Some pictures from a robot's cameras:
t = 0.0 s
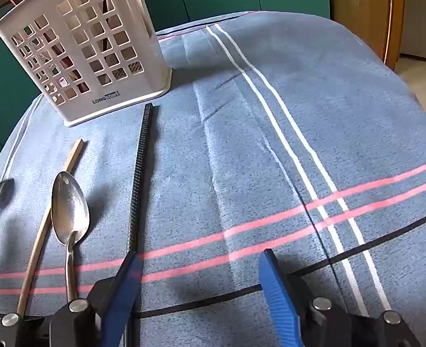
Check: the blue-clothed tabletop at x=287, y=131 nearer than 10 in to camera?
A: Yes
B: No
A
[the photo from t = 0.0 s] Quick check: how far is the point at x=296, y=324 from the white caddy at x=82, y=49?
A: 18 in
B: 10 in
B
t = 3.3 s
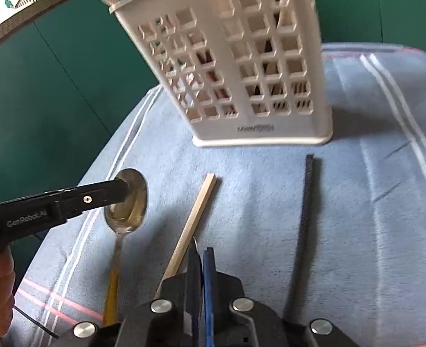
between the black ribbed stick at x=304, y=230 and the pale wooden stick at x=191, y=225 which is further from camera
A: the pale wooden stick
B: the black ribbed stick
A
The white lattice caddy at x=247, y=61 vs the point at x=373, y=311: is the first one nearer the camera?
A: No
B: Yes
A
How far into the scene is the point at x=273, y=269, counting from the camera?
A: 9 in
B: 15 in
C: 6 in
C
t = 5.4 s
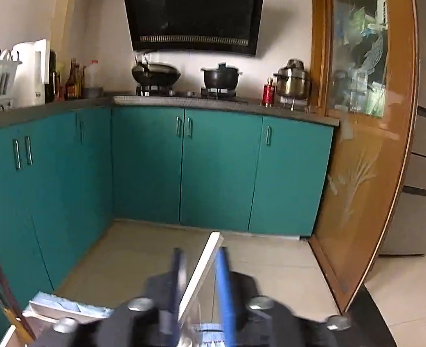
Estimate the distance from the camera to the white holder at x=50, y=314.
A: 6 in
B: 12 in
A
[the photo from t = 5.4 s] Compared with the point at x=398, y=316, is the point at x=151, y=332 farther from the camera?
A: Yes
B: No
B
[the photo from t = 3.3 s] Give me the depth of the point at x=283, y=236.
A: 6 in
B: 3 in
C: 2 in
A
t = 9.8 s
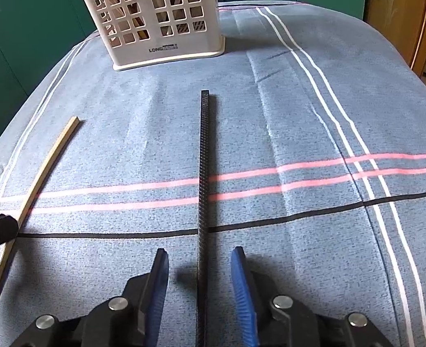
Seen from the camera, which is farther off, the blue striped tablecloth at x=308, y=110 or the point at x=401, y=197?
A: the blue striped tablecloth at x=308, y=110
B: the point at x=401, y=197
A
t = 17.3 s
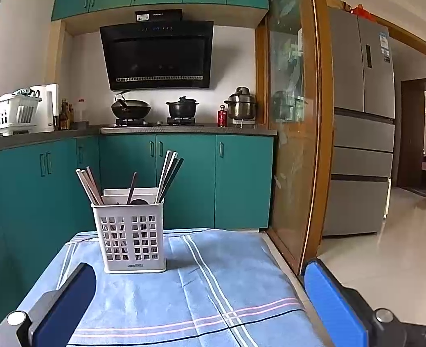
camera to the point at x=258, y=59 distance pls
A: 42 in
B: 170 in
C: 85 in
C
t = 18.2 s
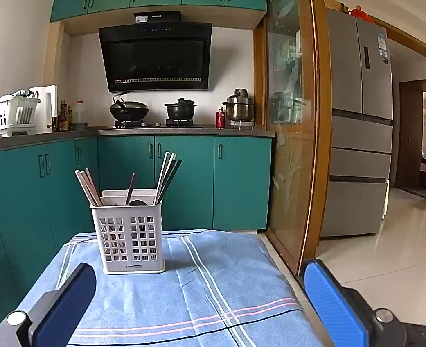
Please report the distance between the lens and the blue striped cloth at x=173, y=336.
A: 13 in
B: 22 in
A
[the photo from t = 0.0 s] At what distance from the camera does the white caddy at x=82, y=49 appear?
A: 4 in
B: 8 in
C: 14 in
B
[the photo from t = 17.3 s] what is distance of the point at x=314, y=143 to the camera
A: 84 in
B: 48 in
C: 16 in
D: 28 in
B
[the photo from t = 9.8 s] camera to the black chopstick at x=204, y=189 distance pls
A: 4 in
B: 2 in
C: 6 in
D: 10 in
C
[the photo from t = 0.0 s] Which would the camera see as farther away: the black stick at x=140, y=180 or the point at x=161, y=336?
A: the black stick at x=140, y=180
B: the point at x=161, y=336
A
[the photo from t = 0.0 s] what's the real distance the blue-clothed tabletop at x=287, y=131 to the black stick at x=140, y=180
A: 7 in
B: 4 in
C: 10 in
B
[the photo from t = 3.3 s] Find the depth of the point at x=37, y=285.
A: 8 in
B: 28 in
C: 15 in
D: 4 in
A
